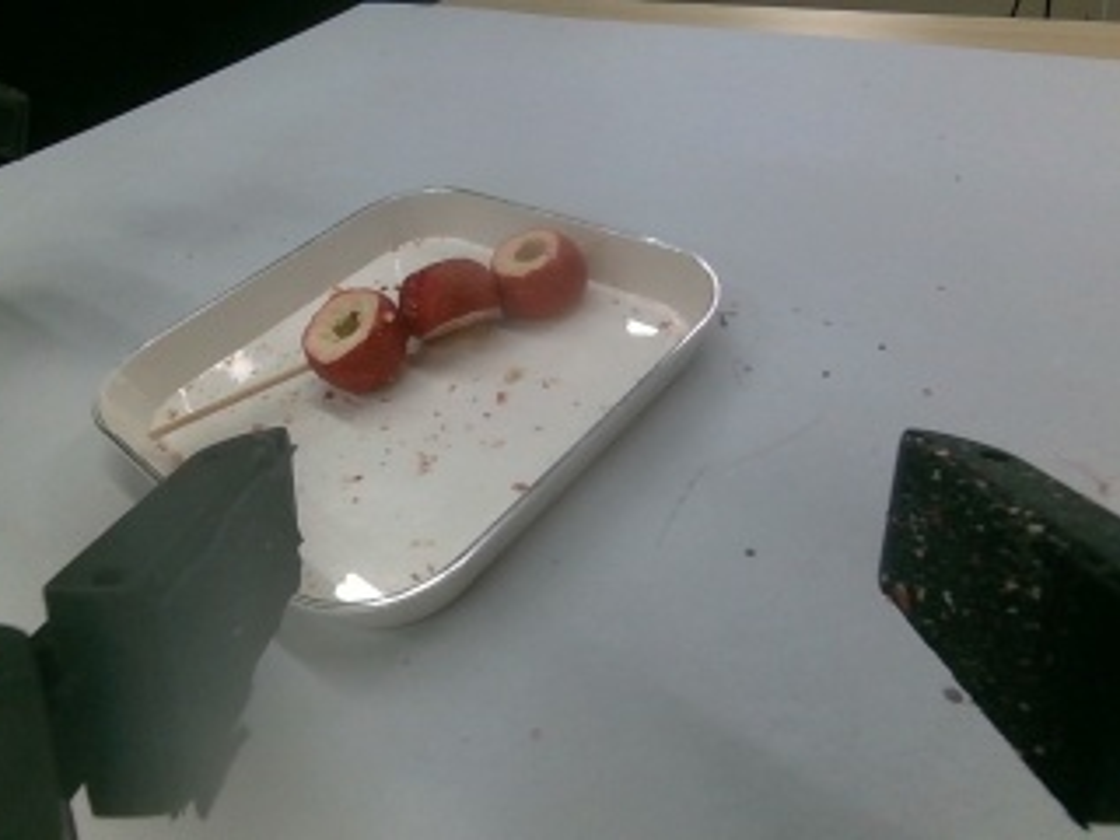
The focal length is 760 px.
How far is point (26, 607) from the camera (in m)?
0.196
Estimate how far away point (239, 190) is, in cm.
37.2
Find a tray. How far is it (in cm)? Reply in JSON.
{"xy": [435, 460], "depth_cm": 20.3}
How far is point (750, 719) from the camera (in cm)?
14.1
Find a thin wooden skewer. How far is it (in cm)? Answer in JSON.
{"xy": [292, 372], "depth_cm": 22.9}
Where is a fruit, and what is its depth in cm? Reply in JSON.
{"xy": [355, 341], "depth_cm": 21.5}
